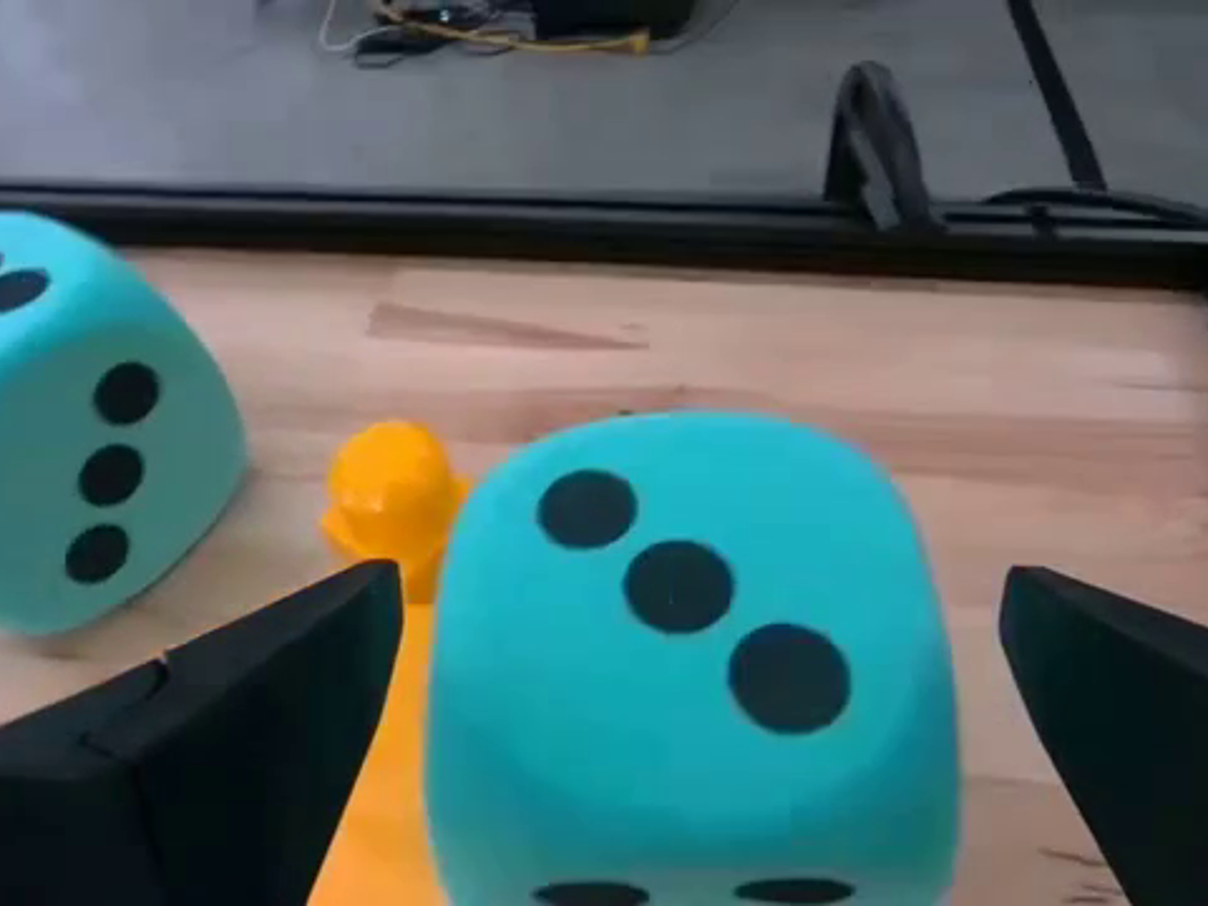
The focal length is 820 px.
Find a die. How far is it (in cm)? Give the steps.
Position in the image: (693, 733)
Opposite edges: (434, 659), (950, 659)
Size in pixels = 950 - 434 = 516 px
Real size ≈ 7.0 cm
Depth = focal length × real size / size in pixels = 820 × 7.0 / 516 = 11.1 cm
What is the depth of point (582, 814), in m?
0.101
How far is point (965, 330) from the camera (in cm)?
28.2
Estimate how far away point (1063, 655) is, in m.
0.094
